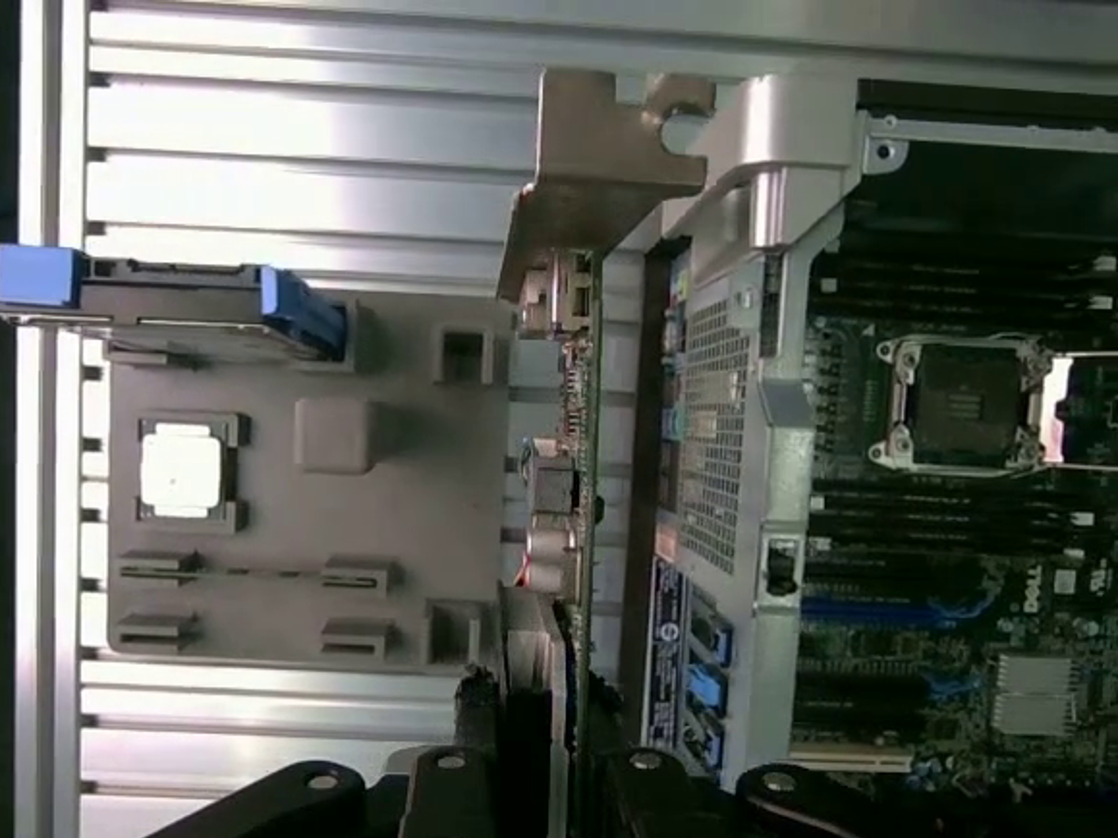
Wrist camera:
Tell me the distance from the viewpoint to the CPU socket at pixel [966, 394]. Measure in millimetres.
About 410 millimeters.

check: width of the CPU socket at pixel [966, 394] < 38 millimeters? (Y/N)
N.

